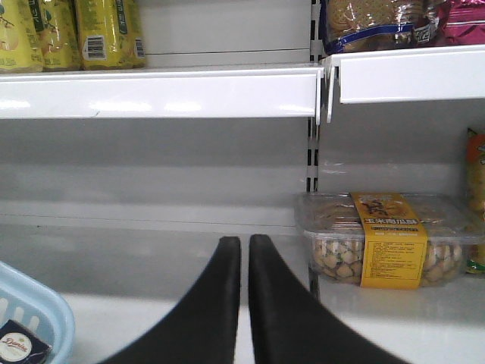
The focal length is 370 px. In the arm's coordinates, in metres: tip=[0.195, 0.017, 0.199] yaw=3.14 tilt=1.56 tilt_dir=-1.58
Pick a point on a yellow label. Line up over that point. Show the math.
Yellow label: pixel (386, 239)
Going straight down, the gripper lands: below the picture
Offset right in the picture ≈ 0.175 m
Offset up in the picture ≈ 0.301 m
Picture right, in the arm's axes = (cos(yaw), sin(yaw)) = (cos(3.14), sin(3.14)) = (-1.000, 0.002)
Picture up, in the arm's axes = (-sin(yaw), cos(yaw)) = (-0.002, -1.000)
Move = offset right × picture right + offset up × picture up = 0.175 × (-1.000, 0.002) + 0.301 × (-0.002, -1.000) = (-0.176, -0.301) m
New position = tip + move = (0.195, 0.017) + (-0.176, -0.301) = (0.019, -0.284) m
Length of the move = √((-0.176)² + (-0.301)²) = 0.349 m
Lined up already (within 0.02 m)? 0.349 ≥ 0.02, so no
